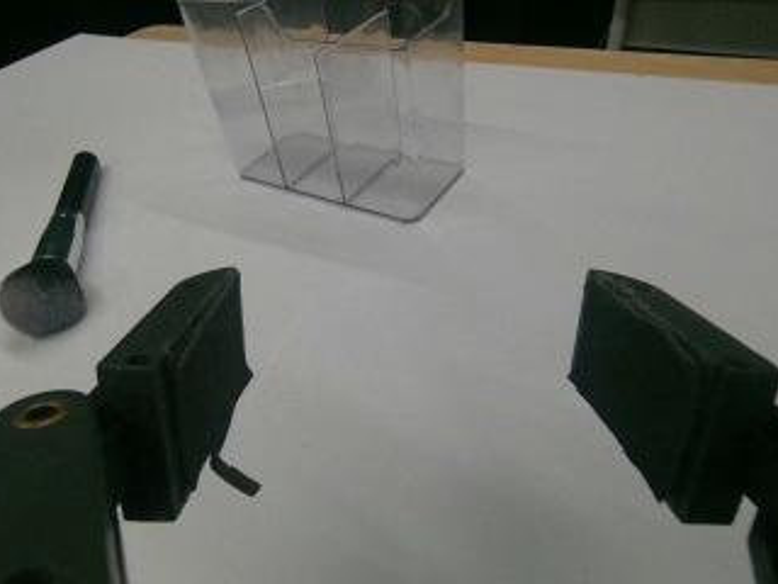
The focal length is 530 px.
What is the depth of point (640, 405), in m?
0.084
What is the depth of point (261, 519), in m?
0.164
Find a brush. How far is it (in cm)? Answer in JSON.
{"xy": [52, 261], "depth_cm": 24.2}
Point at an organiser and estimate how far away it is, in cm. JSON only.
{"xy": [341, 103], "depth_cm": 23.4}
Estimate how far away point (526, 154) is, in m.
0.296
